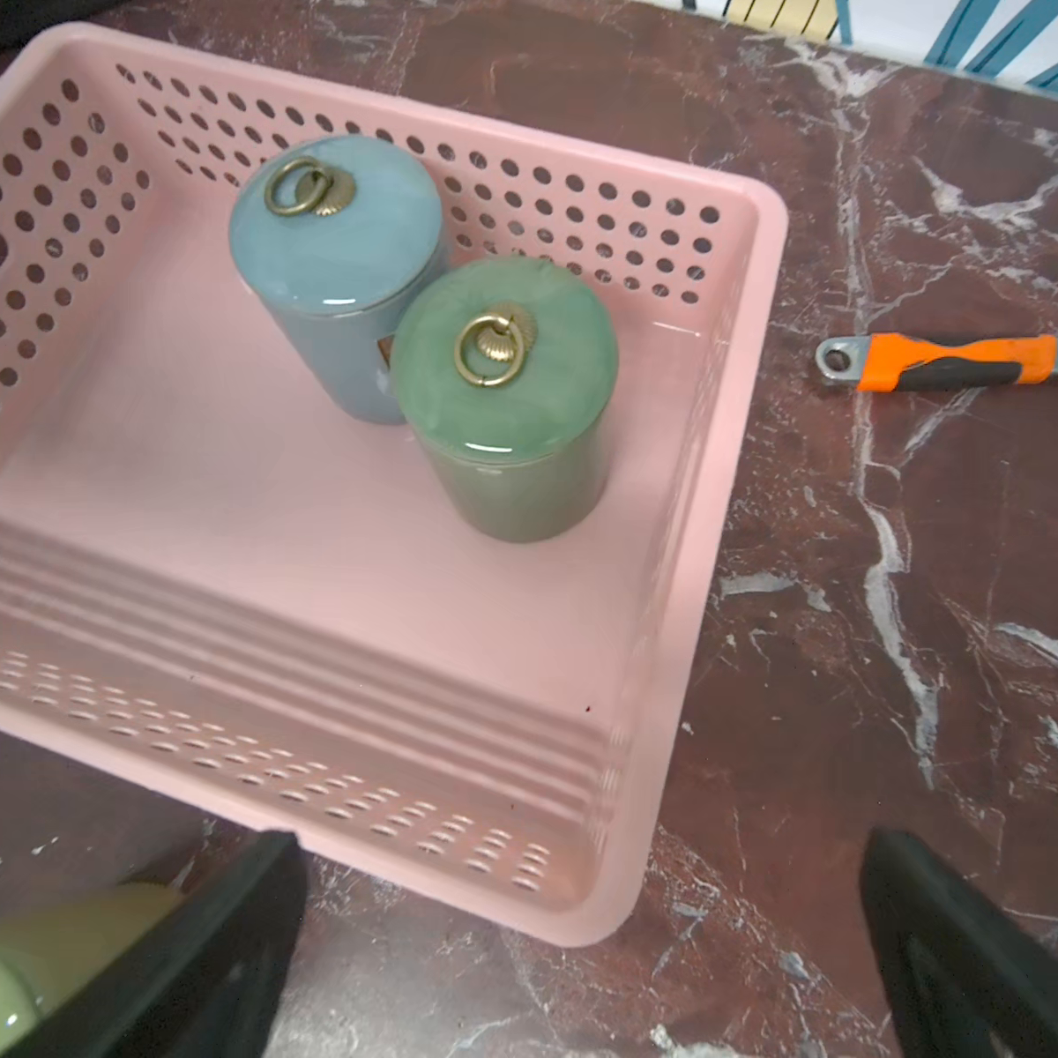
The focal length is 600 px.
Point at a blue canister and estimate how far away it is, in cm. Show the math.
Pixel: (339, 251)
Opposite edges: (229, 242), (417, 292)
Size in pixels = √((417 - 229)² + (292 - 242)²) = 195 px
Actual size ≈ 7.0 cm
Depth = focal length × actual size / size in pixels = 600 × 7.0 / 195 = 21.5 cm
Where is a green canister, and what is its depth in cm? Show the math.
Pixel: (503, 365)
Opposite edges: (423, 447), (615, 342)
Size in pixels = √((615 - 423)² + (447 - 342)²) = 219 px
Actual size ≈ 7.4 cm
Depth = focal length × actual size / size in pixels = 600 × 7.4 / 219 = 20.3 cm
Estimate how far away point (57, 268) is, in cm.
28.7
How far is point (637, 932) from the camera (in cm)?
22.7
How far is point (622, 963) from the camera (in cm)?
22.4
